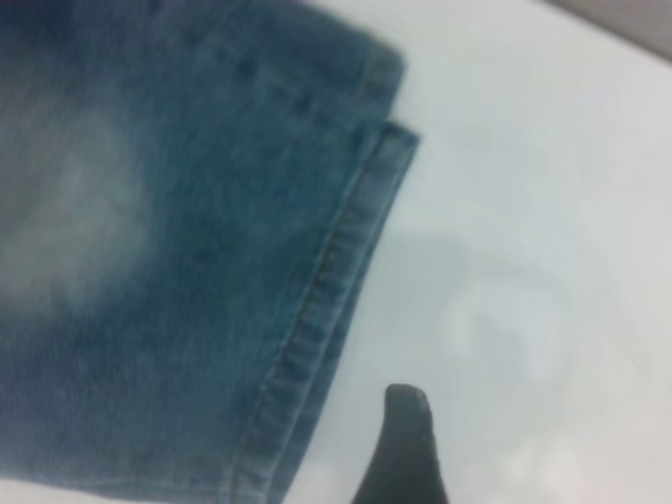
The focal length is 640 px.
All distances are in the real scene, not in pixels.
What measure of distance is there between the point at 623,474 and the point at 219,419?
0.798ft

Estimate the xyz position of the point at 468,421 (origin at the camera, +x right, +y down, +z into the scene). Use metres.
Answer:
(0.079, 0.094, 0.368)

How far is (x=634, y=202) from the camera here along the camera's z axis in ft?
1.29

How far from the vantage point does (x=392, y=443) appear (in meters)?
0.10

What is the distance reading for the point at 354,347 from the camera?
0.36 metres

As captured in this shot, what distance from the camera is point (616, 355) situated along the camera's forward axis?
38.7cm

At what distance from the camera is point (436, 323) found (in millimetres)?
368

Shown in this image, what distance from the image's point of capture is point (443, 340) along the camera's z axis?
36.9 cm

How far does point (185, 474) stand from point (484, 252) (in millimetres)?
204

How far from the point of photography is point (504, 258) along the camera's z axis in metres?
0.38

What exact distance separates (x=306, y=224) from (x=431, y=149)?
9.0cm

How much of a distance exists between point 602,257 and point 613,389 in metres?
0.08

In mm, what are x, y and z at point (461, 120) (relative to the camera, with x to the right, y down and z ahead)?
(76, -80, 374)

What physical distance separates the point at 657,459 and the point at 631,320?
8.6 centimetres

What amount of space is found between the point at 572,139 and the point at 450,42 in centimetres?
9.3

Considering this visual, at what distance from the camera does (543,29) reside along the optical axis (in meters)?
0.39

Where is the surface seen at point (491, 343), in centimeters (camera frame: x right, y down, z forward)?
(9.4, 5.0, 37.3)

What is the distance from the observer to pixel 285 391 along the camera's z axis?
33.0 cm
